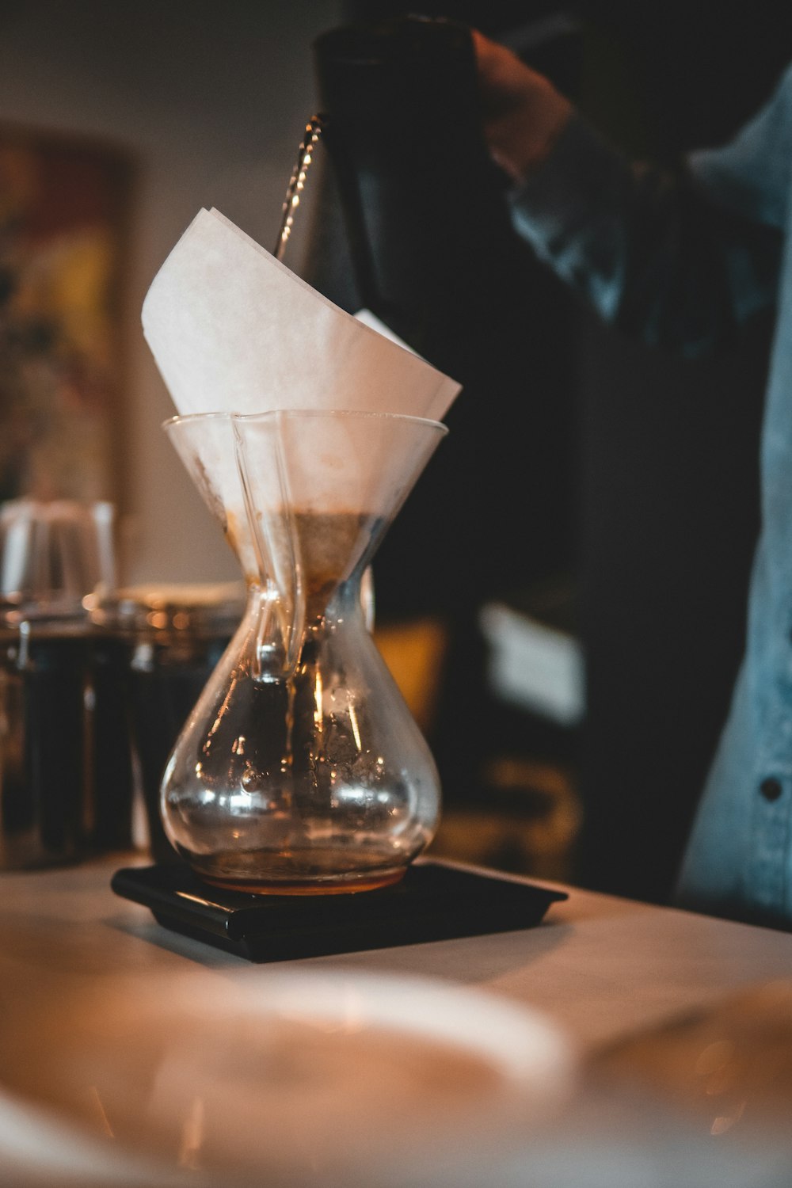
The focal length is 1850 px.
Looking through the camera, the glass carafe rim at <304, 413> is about 32in away.
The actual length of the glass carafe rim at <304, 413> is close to 5in.
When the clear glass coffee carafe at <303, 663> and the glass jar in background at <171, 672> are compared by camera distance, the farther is the glass jar in background.
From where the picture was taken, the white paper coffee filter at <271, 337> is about 33in away.
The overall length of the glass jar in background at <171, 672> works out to 6in.
